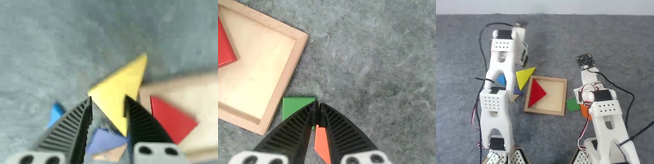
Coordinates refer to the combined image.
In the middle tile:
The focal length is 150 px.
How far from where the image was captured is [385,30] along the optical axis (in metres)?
0.18

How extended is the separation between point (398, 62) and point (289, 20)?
135 millimetres

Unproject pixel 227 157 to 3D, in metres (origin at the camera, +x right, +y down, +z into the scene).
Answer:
(-0.117, 0.085, 0.172)

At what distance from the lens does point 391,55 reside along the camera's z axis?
180mm

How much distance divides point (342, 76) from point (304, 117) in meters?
0.09

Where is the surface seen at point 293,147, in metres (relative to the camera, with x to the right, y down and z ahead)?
(-0.020, 0.034, 0.081)

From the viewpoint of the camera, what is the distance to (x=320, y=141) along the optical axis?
6.79 inches

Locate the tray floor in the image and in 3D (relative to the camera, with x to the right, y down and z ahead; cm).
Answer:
(255,75), at (-8.3, -0.8, 17.1)

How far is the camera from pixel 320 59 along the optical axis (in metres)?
0.18

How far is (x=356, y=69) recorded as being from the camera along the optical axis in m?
0.18

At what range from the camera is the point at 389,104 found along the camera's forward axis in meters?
0.18

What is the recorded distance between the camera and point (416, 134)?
18.3 cm

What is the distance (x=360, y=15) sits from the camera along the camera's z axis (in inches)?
7.05

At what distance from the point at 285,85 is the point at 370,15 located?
126mm

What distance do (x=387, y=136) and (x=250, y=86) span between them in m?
0.17
